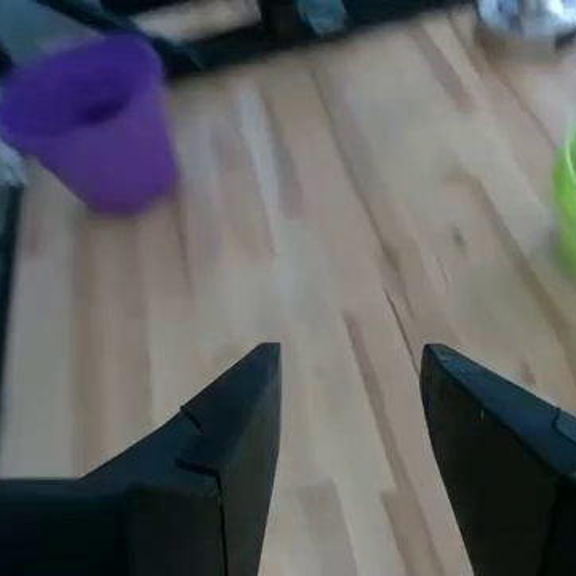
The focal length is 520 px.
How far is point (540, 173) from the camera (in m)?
0.53
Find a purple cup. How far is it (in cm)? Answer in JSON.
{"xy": [79, 111], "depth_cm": 57.3}
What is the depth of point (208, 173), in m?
0.59
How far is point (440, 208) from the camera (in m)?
0.52
